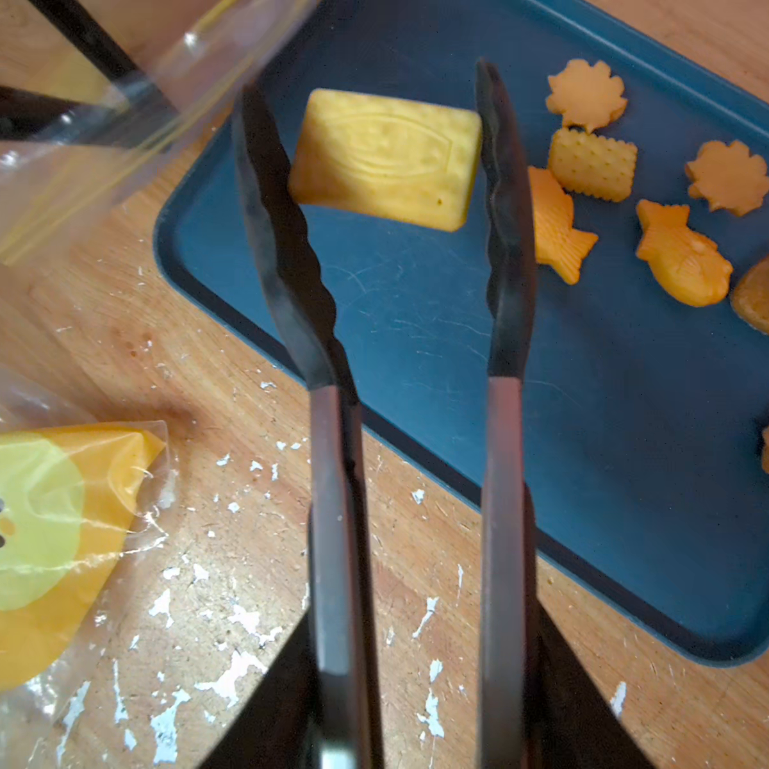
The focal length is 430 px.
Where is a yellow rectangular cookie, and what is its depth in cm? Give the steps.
Location: (385, 158)
Edges: (298, 140), (474, 173)
Size in the image = √((474 − 298)² + (173 − 140)²) = 179 px
Real size ≈ 4.8 cm
Depth = focal length × real size ÷ size in the image = 430 × 4.8 ÷ 179 = 11.5 cm
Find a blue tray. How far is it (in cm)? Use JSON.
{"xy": [654, 391], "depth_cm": 23.6}
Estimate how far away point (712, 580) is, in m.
0.220
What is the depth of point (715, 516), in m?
0.225
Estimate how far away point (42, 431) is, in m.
0.207
